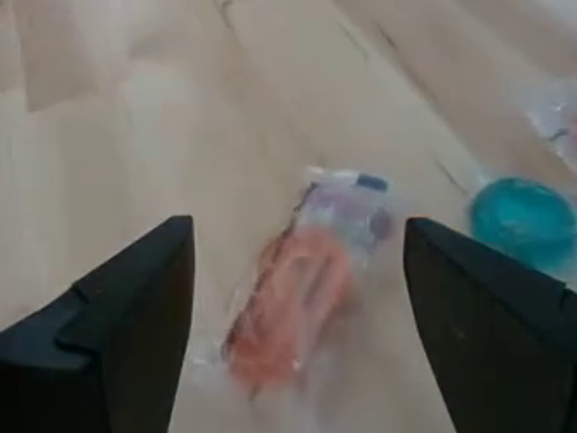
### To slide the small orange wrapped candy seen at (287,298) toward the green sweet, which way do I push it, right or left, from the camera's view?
right

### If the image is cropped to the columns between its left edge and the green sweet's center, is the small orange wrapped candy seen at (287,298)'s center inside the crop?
yes

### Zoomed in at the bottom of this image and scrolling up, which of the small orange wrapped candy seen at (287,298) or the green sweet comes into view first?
the small orange wrapped candy

